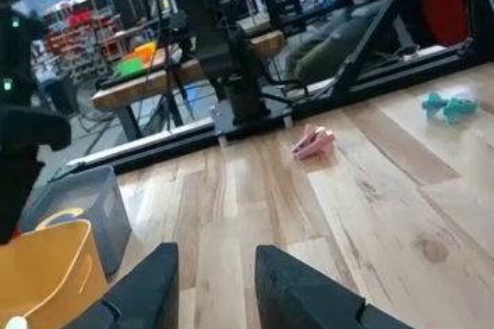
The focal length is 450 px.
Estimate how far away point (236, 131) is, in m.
0.740
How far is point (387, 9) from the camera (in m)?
0.659
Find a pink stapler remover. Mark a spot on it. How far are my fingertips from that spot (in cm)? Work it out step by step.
Where the fingertips would meet: pixel (222, 273), depth ≈ 11.0 cm
Pink stapler remover: pixel (318, 141), depth ≈ 59.2 cm
Ahead = object depth − fingertip depth = 59.2 − 11.0 = 48.2 cm
Right of the fingertips ≈ 17.2 cm
Down from the fingertips ≈ -8.9 cm
Distance = √(ahead² + right² + down²) = √(48.2² + 17.2² + (-8.9)²) = 51.9 cm
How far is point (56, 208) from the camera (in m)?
0.606
